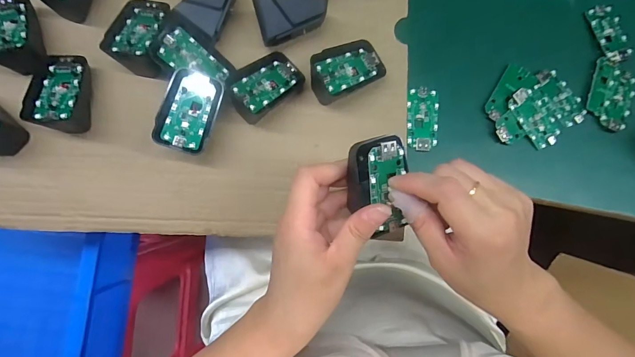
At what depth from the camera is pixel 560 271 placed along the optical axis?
0.568 m

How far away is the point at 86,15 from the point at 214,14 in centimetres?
13.7

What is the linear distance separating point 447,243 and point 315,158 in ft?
0.498

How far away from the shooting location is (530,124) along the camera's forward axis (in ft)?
1.136

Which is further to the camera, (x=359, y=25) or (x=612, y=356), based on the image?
(x=359, y=25)

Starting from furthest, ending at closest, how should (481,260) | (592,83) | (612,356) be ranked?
(592,83)
(612,356)
(481,260)

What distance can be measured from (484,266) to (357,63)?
20.9 centimetres

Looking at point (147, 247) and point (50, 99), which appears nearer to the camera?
point (50, 99)

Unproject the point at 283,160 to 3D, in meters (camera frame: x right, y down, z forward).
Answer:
(-0.033, -0.018, 0.341)

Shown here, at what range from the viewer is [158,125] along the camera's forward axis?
0.296 metres

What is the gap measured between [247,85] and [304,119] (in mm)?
63

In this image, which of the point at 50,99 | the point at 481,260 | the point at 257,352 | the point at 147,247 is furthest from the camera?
the point at 147,247

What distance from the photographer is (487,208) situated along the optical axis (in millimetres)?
210

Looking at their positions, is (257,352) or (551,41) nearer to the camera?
(257,352)

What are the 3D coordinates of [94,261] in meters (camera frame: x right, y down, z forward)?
(-0.284, 0.106, 0.445)

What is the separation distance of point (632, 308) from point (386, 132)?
1.459 feet

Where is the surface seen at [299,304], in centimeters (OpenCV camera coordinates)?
(-1.1, 7.9, 21.9)

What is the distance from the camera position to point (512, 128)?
0.346 m

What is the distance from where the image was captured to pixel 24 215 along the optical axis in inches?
13.09

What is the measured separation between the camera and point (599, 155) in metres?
0.357

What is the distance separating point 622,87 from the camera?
14.17 inches

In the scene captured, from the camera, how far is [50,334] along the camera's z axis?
0.585 meters

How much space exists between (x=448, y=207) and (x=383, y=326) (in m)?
0.165
